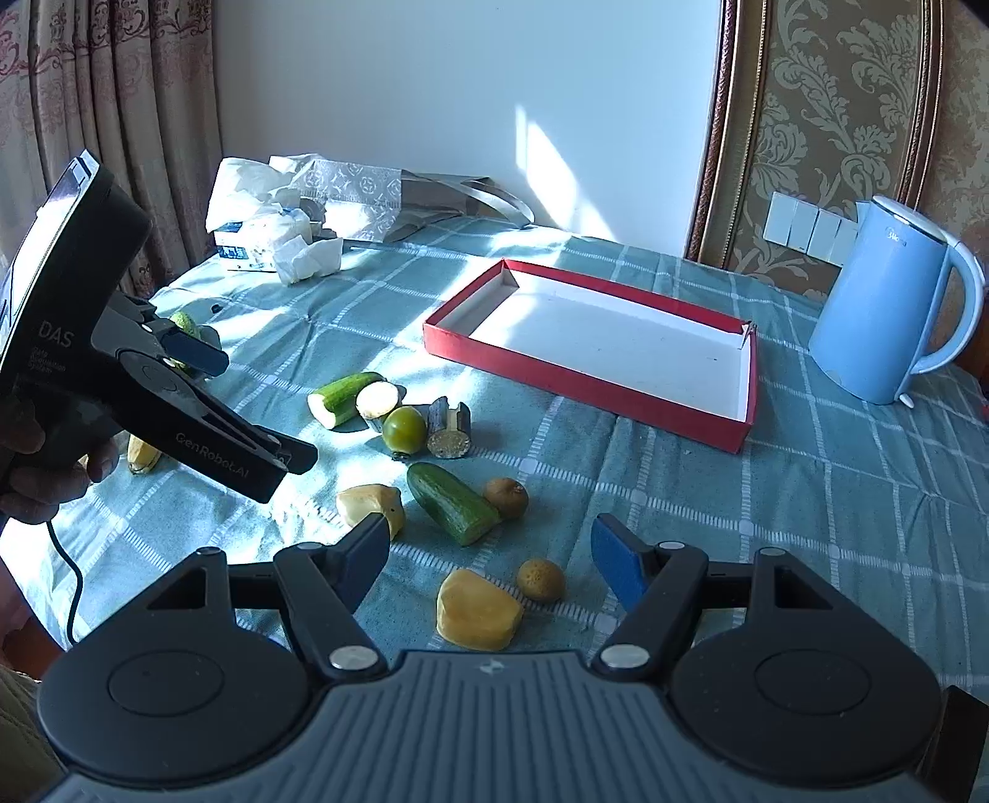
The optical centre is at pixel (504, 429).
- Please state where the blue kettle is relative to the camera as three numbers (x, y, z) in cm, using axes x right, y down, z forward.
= (43.9, -8.8, 39.5)
